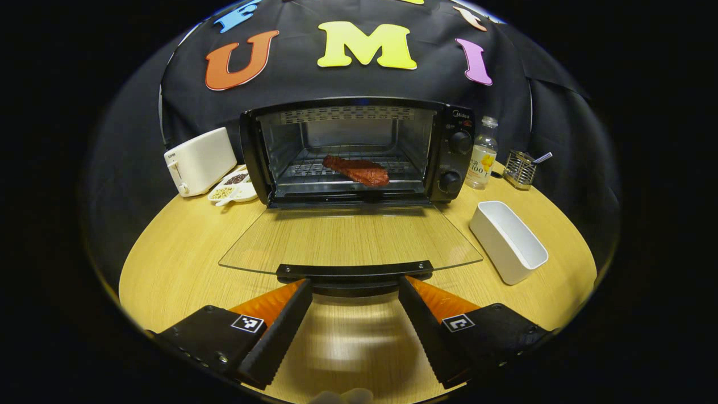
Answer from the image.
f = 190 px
### What's the length of the vector from the black electric oven at <357, 150> to the surface at <338, 207> in millimetres? Just the number.
222

### Taking the surface at <254, 144> as the reference, how far behind it is the black electric oven at <357, 150> in depth in millimetres? Just the number.
220

### Which of these two is further from the camera: the surface at <357, 274>, the surface at <338, 207>?
surface at <338, 207>

